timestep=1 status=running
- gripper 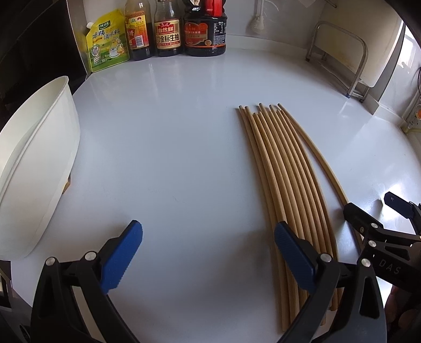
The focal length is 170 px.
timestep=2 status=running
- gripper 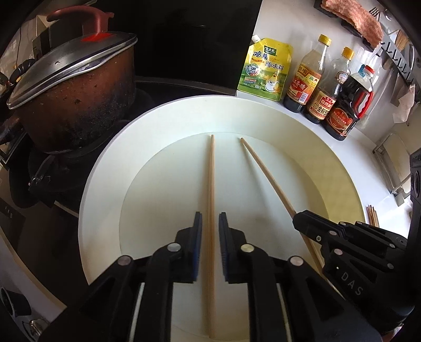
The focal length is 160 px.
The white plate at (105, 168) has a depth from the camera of 5 inches.
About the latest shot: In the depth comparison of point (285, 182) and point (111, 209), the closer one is point (111, 209).
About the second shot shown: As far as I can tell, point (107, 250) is 4 inches from the camera.
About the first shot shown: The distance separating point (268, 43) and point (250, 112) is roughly 14 inches.
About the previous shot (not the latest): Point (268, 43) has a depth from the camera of 14 inches.
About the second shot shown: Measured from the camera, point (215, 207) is 7 inches away.
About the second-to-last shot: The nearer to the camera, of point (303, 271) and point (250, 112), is point (303, 271).
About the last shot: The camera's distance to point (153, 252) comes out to 5 inches.
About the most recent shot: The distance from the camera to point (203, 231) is 6 inches.
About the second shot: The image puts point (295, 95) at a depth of 13 inches.
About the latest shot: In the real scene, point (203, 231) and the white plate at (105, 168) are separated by 4 inches, point to point.
